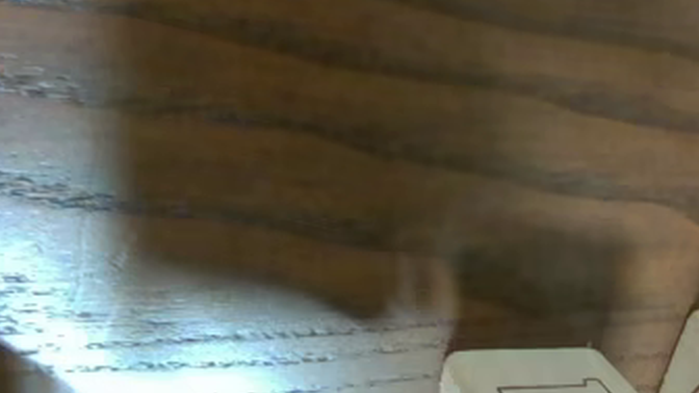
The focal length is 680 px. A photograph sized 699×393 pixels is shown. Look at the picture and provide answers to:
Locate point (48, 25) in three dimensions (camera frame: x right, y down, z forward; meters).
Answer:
(-0.038, -0.022, 0.090)

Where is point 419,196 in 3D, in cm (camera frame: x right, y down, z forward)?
(1.1, 0.0, 10.5)

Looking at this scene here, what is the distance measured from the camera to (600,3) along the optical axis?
0.328ft

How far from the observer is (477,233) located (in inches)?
4.27

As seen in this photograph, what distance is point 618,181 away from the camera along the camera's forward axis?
110mm

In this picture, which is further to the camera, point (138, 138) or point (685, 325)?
point (685, 325)

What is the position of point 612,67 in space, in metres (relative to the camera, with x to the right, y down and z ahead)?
(0.042, -0.020, 0.103)

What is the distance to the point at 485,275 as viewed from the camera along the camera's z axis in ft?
0.364

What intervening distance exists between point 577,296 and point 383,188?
41 millimetres

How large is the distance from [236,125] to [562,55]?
0.050 meters

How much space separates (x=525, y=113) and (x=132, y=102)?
57 mm

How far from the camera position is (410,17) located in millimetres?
96

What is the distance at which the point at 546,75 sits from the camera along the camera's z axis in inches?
4.02

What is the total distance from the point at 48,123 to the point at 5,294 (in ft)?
0.085

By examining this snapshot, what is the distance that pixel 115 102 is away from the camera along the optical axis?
0.094m

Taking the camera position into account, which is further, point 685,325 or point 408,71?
point 685,325

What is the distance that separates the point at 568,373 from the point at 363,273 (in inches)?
1.49

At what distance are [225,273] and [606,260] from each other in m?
0.064

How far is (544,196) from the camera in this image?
108 millimetres

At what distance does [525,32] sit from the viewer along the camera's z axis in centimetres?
10.0
